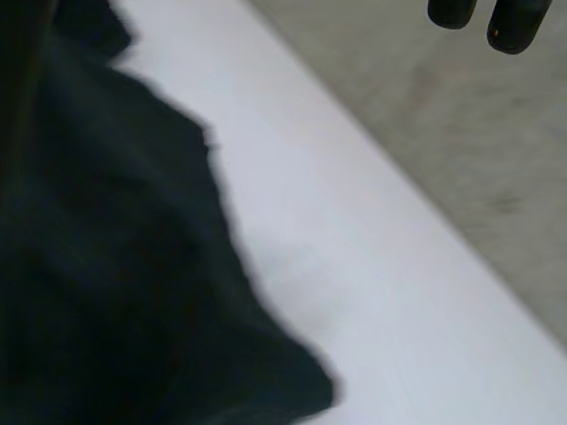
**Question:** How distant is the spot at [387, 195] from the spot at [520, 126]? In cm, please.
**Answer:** 17.7 centimetres.

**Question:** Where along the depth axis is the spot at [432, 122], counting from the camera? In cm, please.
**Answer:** 66.8 centimetres.

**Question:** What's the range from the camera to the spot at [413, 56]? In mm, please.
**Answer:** 665 millimetres.

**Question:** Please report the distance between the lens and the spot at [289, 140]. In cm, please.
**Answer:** 56.4 centimetres.

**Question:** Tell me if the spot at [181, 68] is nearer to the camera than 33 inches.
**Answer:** Yes.

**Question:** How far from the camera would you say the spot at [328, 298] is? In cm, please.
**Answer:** 41.9 centimetres.

